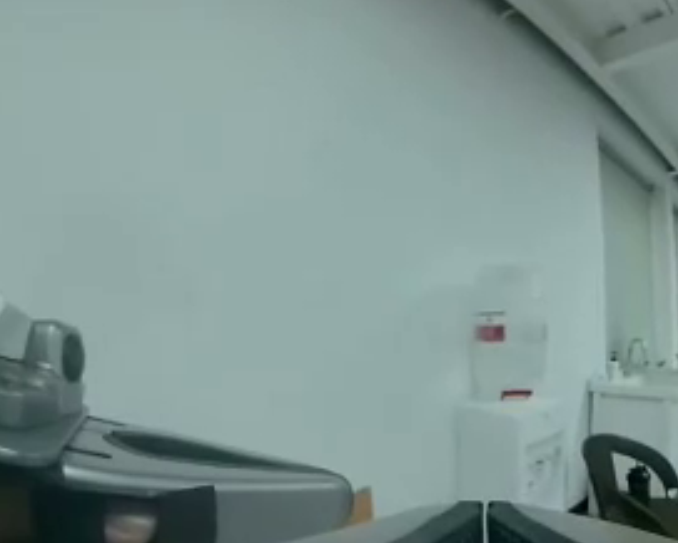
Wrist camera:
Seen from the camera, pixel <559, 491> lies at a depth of 101 centimetres.
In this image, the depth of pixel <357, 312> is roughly 116 centimetres.
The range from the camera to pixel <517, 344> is 109 centimetres.
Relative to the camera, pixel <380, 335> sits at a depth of 118 centimetres.
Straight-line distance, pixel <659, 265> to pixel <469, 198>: 285 centimetres.
